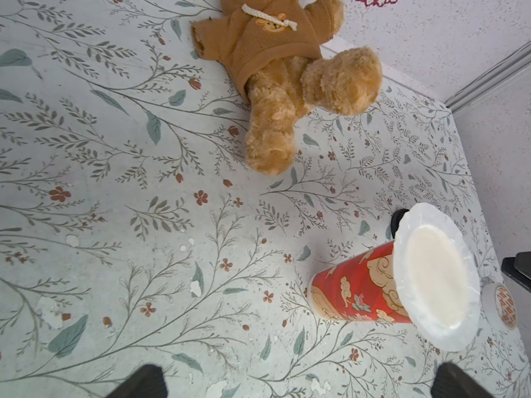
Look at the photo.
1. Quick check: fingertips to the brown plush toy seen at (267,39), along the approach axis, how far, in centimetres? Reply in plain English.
Along the tool axis, the brown plush toy seen at (267,39) sits beyond the tool tip by 34.8 centimetres.
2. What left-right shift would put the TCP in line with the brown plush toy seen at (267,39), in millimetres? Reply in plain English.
Compared with the fingertips, the brown plush toy seen at (267,39) sits off to the side by 47 millimetres to the left.
